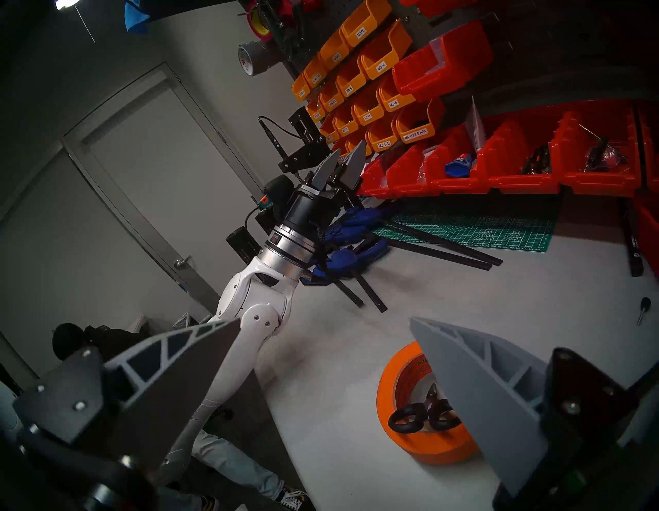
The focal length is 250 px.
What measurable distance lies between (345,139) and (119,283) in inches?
88.05

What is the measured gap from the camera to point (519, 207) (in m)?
0.42

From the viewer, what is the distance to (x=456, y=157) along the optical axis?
16.98 inches

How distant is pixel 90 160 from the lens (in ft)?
5.49

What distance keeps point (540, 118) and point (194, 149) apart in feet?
7.69

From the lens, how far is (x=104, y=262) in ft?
6.04

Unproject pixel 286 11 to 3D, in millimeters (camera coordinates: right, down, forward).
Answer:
(-82, -520, 452)

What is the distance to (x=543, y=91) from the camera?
1.053 ft

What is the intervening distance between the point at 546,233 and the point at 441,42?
31.5 centimetres

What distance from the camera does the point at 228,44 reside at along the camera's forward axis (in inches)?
44.29

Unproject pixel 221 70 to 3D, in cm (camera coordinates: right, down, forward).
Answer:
(-63.3, -111.4, 137.4)

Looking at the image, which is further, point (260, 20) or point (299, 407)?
point (260, 20)

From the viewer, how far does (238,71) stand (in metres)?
1.25

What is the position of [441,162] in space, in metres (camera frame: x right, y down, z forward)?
(0.202, -0.158, 0.419)

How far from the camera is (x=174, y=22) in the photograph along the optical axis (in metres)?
1.32

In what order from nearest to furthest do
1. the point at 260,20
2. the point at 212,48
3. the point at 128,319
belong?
1. the point at 260,20
2. the point at 212,48
3. the point at 128,319

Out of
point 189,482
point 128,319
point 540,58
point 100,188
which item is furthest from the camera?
point 128,319

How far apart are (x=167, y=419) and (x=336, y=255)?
1.743 feet

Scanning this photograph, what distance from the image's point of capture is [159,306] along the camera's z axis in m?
2.08

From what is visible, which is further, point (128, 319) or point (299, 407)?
point (128, 319)

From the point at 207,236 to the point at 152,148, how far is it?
863 millimetres

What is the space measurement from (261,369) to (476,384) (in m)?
0.49

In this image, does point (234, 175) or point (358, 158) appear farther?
point (234, 175)
